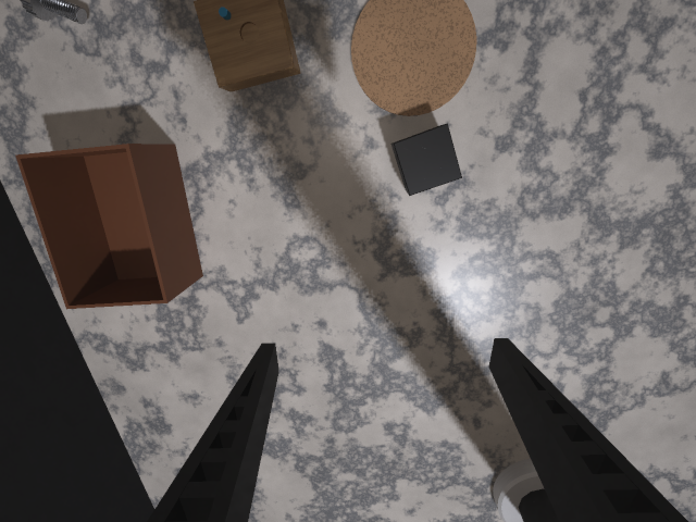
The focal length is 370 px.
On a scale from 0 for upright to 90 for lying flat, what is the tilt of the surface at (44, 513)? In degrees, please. 0 degrees
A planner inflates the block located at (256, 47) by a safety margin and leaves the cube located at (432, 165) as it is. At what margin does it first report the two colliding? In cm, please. 9.4 cm
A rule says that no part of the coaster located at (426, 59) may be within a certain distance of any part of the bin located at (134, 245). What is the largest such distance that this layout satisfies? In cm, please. 16.8 cm
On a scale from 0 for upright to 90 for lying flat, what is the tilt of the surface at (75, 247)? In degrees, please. 0 degrees
